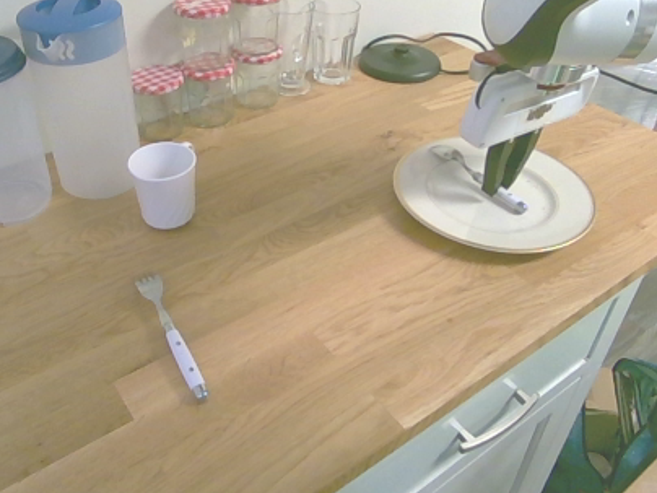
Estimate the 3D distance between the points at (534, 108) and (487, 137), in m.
0.07
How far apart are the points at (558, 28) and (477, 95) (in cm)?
15.2
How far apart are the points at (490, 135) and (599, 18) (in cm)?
19.0
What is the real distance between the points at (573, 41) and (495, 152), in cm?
24.5
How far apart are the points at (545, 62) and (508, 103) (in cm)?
12.6
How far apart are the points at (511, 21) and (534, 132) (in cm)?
25.7
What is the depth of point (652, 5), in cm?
55.8
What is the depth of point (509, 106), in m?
0.71
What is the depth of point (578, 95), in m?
0.78
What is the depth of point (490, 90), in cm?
69.2
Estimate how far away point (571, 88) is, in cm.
76.6
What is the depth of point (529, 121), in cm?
74.8
